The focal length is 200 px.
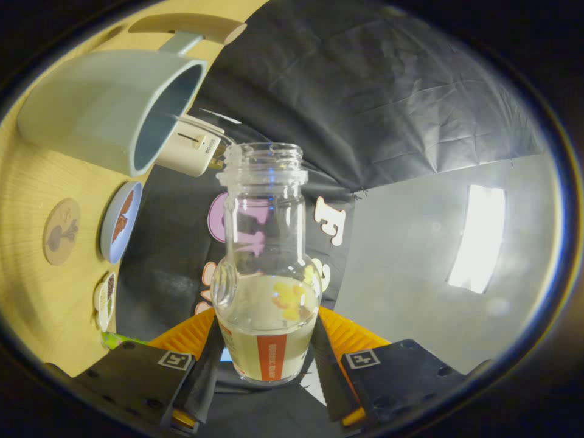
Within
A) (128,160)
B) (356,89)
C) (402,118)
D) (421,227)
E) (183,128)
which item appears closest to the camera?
(128,160)

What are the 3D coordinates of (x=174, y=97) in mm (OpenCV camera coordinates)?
(-76, -98, 94)

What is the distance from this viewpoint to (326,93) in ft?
2.160

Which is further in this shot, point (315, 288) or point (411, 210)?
point (411, 210)

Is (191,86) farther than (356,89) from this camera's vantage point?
No

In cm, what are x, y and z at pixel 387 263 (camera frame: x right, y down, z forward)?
(81.8, 41.9, 151.4)

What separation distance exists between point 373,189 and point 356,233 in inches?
19.52

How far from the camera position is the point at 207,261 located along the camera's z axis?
29.92 inches

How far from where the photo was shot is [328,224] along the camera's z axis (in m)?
1.386

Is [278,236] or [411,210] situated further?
[411,210]

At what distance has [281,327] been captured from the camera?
0.277 ft

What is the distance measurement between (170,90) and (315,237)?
1.231 metres

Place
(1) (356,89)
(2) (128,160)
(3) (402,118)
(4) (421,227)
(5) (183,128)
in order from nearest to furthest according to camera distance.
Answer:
(2) (128,160) → (5) (183,128) → (1) (356,89) → (3) (402,118) → (4) (421,227)

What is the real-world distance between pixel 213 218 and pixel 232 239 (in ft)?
2.554

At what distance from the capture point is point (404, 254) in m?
1.482

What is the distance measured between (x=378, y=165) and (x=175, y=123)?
4.442 feet

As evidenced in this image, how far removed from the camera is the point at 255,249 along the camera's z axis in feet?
0.294

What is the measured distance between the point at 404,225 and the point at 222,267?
1.767 m

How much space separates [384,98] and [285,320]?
38.46 inches

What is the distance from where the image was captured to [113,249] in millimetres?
279

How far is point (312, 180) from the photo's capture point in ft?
4.200

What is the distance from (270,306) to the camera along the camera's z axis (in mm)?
85

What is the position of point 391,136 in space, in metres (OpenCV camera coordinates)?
(0.569, -0.529, 0.932)
